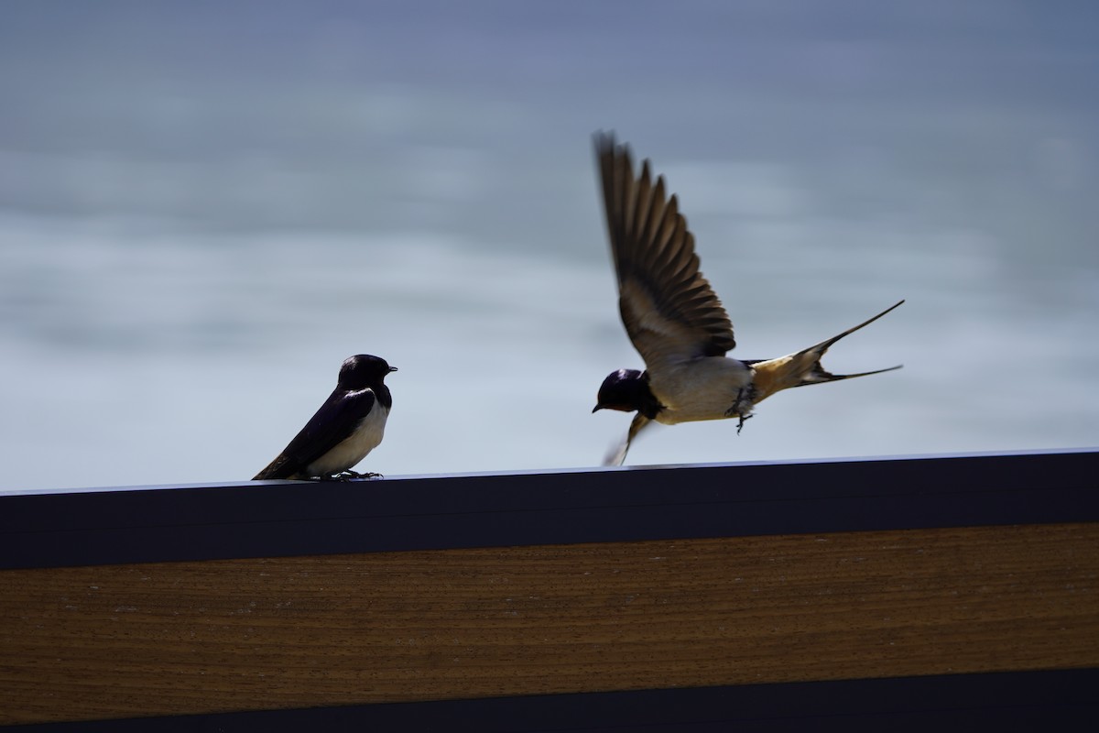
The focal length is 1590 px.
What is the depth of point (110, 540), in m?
0.687
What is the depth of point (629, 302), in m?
0.862
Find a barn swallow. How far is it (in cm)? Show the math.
Position in the image: (681, 318)
Opposite edges: (595, 136), (741, 426)
Size in the image = √((741 - 595)² + (426 - 136)²) = 325 px
True size ≈ 17.5 cm
Depth = focal length · true size / size in the image = 1590 · 17.5 / 325 = 85.6 cm
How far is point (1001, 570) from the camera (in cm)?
75.2
